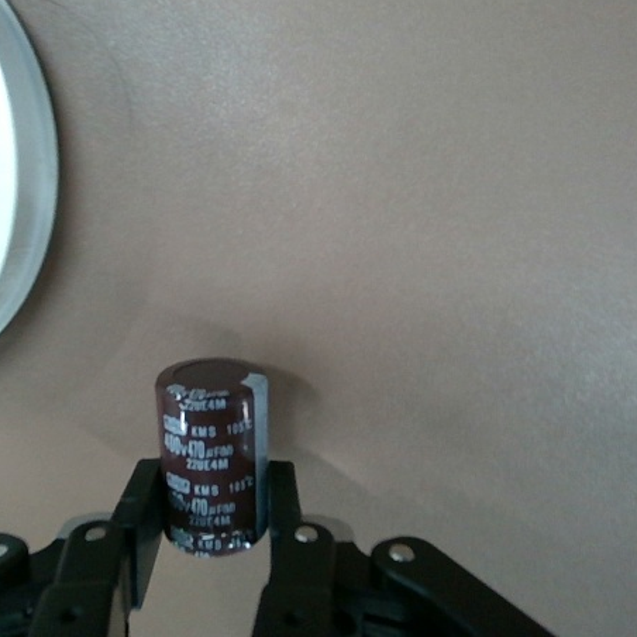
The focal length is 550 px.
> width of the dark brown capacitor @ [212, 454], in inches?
I'd say 1.1 in.
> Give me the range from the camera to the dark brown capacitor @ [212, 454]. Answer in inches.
That's 5.4 in.
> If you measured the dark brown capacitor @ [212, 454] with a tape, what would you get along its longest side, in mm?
Roughly 51 mm at its longest.
